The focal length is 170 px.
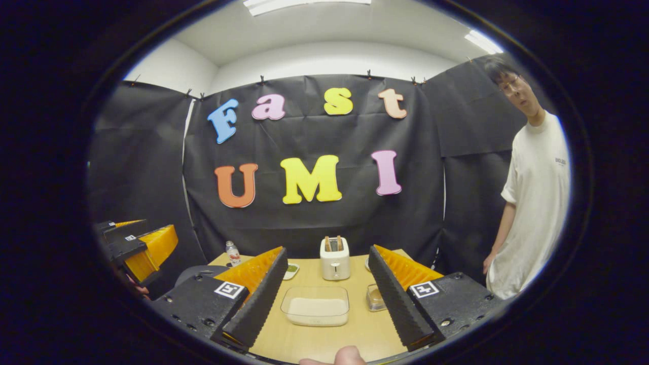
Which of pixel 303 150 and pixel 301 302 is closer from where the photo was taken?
pixel 301 302

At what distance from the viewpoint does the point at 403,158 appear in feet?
3.151

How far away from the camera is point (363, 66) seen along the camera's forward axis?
0.977 meters

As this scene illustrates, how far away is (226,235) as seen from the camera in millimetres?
875

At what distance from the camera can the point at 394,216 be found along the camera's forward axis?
0.957m

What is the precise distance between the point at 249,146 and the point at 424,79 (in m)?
1.603

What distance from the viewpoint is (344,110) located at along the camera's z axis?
0.970 meters

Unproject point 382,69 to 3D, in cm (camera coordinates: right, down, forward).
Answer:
(48.1, -113.8, 97.7)

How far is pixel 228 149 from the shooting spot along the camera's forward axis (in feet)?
2.907

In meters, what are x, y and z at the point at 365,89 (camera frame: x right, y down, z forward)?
(0.289, -0.817, 0.986)

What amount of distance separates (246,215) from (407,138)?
3.932 ft

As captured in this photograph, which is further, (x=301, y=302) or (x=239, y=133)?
(x=239, y=133)

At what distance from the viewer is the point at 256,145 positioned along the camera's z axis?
0.927m

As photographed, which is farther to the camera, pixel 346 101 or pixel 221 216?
pixel 346 101

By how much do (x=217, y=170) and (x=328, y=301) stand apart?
3.317 feet

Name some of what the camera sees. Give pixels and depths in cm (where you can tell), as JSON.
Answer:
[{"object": "small glass cup", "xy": [374, 298]}, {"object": "white T-shirt", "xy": [532, 203]}, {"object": "small bottle", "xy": [232, 253], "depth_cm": 63.6}]

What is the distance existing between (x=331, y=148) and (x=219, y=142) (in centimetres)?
74.2

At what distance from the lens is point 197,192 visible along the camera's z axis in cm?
79.8
